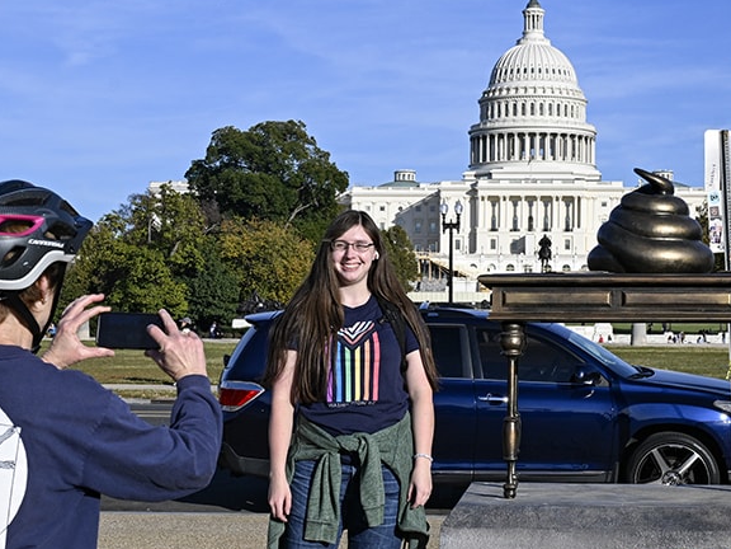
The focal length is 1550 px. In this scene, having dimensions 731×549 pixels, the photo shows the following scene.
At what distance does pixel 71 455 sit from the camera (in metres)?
3.03

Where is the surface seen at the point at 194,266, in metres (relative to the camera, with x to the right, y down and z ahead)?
(-8.28, -0.40, 74.79)

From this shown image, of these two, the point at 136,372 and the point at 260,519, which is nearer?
the point at 260,519

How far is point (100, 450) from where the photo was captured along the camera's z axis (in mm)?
3043

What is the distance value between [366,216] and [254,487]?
8.76m

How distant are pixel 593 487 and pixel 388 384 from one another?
50.5 inches

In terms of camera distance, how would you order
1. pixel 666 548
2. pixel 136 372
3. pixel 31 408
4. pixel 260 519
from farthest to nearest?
1. pixel 136 372
2. pixel 260 519
3. pixel 666 548
4. pixel 31 408

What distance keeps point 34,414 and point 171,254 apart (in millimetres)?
71404

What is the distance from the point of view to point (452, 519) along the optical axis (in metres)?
5.65

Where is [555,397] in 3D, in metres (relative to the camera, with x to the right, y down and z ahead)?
(1.49, 0.97, 12.23)

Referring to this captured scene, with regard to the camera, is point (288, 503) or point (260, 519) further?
point (260, 519)

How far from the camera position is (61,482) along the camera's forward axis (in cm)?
305

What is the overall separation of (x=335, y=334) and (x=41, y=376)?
8.98 feet

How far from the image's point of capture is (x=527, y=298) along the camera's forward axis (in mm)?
6291

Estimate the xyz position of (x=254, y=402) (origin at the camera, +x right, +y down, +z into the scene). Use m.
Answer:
(-0.90, 1.04, 12.55)

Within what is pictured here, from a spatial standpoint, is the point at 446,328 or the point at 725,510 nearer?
the point at 725,510

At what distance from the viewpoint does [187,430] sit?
3.17 meters

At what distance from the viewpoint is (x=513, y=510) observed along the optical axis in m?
5.64

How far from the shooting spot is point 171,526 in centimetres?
1104

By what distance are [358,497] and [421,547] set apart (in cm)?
39

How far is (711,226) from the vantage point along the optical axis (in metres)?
14.2

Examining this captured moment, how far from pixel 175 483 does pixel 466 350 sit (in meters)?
9.55

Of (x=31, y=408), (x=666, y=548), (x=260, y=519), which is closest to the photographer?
(x=31, y=408)
